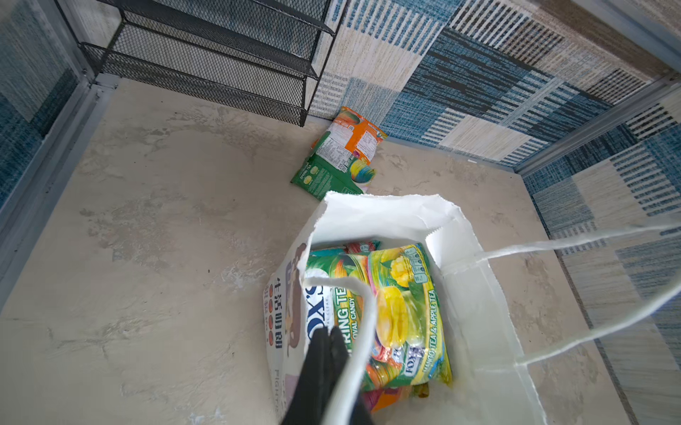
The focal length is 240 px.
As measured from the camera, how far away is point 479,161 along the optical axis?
0.759m

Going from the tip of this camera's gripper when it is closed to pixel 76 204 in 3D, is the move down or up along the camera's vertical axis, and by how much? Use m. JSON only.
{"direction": "up", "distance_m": 0.052}

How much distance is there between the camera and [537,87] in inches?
22.49

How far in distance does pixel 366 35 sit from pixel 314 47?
4.28 inches

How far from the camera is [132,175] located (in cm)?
38.8

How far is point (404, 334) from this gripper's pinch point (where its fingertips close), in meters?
0.167

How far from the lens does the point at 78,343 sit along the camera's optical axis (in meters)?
0.287

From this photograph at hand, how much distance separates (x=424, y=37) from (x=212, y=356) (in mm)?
631

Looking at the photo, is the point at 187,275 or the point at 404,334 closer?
the point at 404,334

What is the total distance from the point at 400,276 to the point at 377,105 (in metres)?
0.465

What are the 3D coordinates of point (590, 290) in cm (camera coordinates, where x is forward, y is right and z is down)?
(63.8, 70.7, 21.5)

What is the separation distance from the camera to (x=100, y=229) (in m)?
0.343

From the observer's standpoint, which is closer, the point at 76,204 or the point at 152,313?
the point at 152,313

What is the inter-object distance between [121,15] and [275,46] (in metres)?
0.251

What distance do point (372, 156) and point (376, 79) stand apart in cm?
16.0

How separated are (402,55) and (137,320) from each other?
0.625m

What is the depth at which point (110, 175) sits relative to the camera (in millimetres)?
378

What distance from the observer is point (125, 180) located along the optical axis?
0.382 metres

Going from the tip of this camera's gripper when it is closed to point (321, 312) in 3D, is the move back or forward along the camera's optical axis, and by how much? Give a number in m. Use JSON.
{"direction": "forward", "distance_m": 0.137}

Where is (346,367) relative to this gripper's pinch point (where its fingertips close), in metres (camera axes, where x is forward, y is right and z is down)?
(-0.021, 0.007, -0.004)

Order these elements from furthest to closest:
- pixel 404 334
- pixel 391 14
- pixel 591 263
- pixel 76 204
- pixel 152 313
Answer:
1. pixel 591 263
2. pixel 391 14
3. pixel 76 204
4. pixel 152 313
5. pixel 404 334

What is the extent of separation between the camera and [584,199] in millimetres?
673

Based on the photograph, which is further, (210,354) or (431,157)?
(431,157)

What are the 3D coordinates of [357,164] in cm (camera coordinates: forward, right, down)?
(50.8, 6.4, -8.2)

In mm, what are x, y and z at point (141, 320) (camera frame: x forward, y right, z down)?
(316, -246, 143)

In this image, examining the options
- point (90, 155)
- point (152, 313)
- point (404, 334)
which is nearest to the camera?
point (404, 334)

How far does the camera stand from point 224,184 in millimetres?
434
